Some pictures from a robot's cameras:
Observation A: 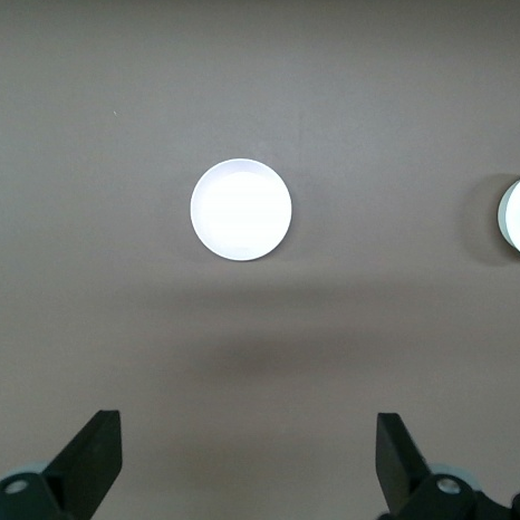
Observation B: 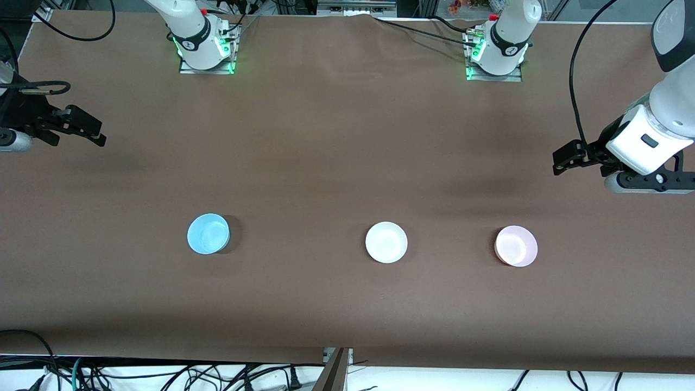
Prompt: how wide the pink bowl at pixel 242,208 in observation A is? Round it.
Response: 12 cm.

